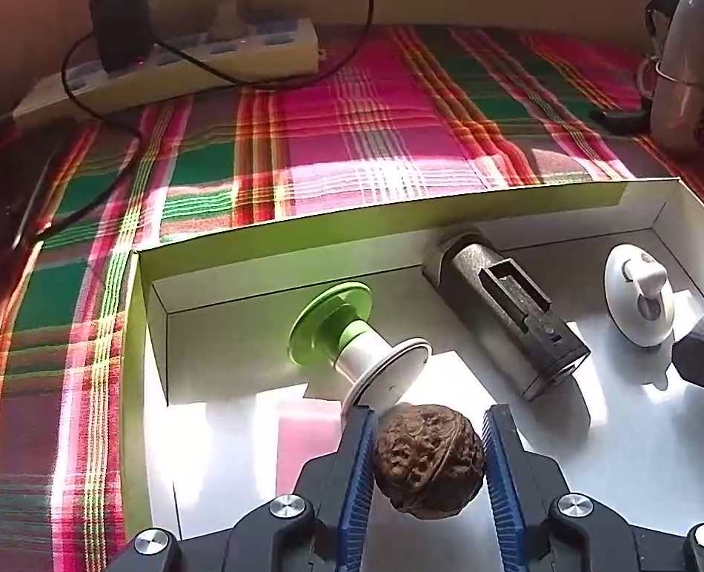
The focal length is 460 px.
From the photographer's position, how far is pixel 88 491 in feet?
0.417

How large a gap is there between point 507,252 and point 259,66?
0.229 meters

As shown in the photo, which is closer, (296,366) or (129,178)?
(296,366)

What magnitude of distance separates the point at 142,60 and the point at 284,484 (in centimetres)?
33.4

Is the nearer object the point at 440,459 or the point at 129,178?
the point at 440,459

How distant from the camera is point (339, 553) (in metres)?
0.069

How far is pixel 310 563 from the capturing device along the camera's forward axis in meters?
0.068

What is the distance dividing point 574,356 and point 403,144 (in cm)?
16.1

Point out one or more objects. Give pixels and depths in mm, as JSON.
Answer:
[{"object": "white round knob", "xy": [639, 282], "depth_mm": 149}, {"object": "brown wrinkled walnut", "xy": [428, 458], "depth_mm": 100}]

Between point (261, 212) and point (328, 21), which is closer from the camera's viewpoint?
point (261, 212)

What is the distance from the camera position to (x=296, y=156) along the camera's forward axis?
0.790 feet

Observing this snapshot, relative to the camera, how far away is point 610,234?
0.648 ft

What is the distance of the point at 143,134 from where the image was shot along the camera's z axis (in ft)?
0.894

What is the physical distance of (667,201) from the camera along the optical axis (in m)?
0.187

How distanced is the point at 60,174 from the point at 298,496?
0.273 metres

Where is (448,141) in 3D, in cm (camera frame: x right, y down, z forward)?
(5.4, -8.5, 25.3)

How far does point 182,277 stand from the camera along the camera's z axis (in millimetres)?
160

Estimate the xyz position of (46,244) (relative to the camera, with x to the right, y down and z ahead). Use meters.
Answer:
(-0.166, -0.023, 0.205)
